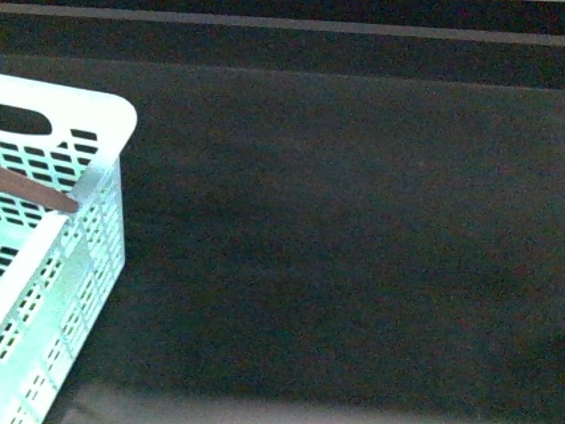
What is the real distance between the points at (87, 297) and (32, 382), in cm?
9.4
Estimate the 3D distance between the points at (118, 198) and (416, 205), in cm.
33.8
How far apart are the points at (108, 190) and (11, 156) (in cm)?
13.3
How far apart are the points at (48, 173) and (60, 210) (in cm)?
20.3
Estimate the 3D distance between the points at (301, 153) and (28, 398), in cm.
49.0
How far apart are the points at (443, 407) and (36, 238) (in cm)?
38.9
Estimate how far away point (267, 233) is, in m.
0.57
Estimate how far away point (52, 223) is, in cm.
34.0
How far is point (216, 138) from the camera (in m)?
0.75
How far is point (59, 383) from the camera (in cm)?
46.6
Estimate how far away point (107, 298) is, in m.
0.52
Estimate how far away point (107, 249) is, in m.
0.49
